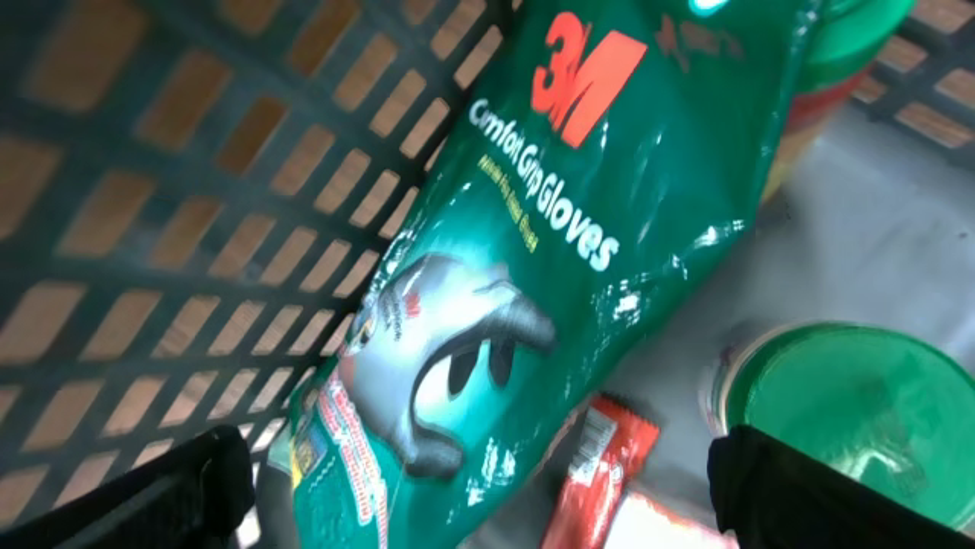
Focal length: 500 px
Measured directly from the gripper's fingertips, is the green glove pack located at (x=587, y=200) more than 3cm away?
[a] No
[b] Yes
[b] Yes

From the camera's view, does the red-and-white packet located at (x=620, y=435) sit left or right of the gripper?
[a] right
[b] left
[a] right

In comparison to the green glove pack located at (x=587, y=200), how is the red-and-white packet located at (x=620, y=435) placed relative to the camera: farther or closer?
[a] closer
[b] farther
[b] farther

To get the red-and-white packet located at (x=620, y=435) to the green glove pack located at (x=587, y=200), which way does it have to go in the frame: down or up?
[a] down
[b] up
[b] up

